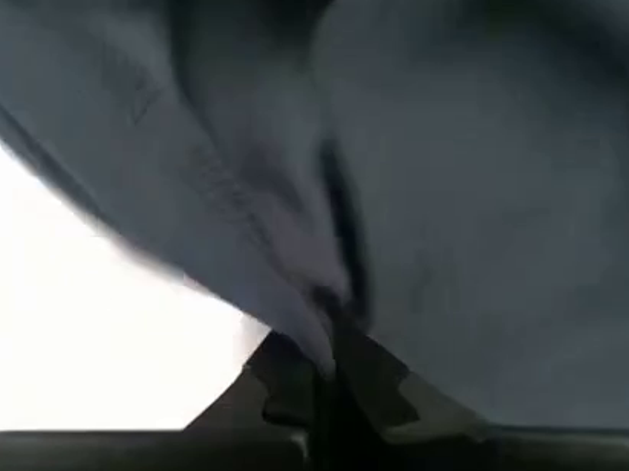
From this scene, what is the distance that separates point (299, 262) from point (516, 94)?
6.8 cm

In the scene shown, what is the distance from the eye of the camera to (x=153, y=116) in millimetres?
107

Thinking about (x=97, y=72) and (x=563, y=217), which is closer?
(x=97, y=72)

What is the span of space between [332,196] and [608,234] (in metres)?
0.080

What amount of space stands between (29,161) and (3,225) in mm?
16

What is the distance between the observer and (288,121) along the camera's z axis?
0.373ft

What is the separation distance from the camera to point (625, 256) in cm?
14.9

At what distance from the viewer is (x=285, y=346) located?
8.3 cm

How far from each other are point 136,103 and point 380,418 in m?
0.082

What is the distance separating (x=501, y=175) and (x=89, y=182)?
101 mm

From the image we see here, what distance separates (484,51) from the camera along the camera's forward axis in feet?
0.404

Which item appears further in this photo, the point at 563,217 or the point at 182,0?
the point at 563,217

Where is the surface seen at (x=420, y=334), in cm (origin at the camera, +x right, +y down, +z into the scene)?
(2.9, 2.8, 14.1)

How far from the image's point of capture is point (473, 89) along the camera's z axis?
12.5 centimetres

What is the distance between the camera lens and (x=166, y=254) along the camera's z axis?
0.116 m

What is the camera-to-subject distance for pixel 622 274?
0.492 feet

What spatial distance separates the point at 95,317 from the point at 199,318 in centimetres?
2.5

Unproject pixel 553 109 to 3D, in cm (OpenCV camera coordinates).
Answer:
(5.9, -3.2, 13.2)

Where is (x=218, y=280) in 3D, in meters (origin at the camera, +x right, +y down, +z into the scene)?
(-0.024, 0.011, 0.120)

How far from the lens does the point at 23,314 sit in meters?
0.110
